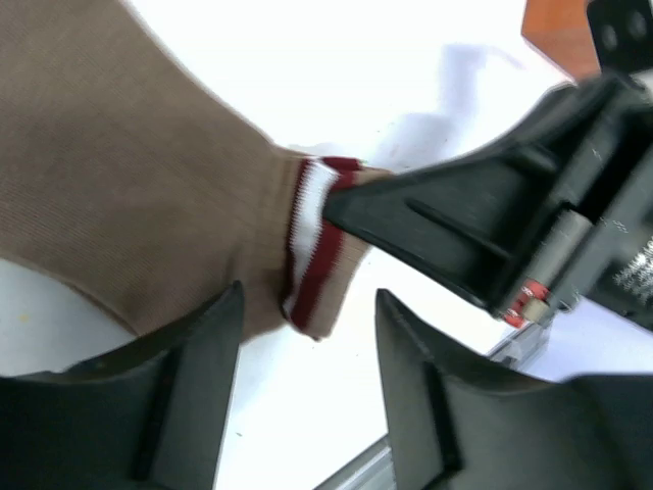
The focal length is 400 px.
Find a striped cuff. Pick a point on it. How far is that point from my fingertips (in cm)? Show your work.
Where the fingertips would meet: at (309, 295), depth ~ 14.9 cm
Striped cuff: at (313, 242), depth ~ 18.1 cm
Forward = object depth - fingertip depth = 18.1 - 14.9 = 3.2 cm
Right of the fingertips ~ 0.1 cm
Down from the fingertips ~ -2.0 cm
Distance = sqrt(forward**2 + right**2 + down**2) = sqrt(3.2**2 + 0.1**2 + (-2.0)**2) = 3.8 cm
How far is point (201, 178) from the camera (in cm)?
15.2
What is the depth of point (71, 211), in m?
0.12
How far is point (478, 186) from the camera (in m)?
0.17
